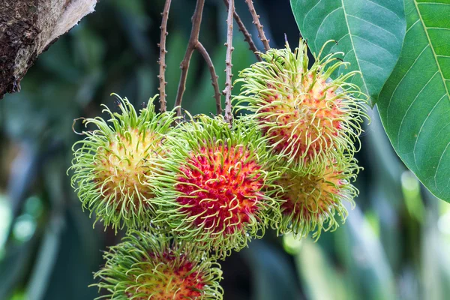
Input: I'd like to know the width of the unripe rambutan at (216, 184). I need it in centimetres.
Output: ~6.0 cm
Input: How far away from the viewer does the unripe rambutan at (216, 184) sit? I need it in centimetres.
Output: ~34.6 cm
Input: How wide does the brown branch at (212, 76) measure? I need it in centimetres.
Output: ~0.3 cm
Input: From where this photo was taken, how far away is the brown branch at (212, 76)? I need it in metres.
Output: ~0.401 m
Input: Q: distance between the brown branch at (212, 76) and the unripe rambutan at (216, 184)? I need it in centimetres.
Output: ~7.5 cm
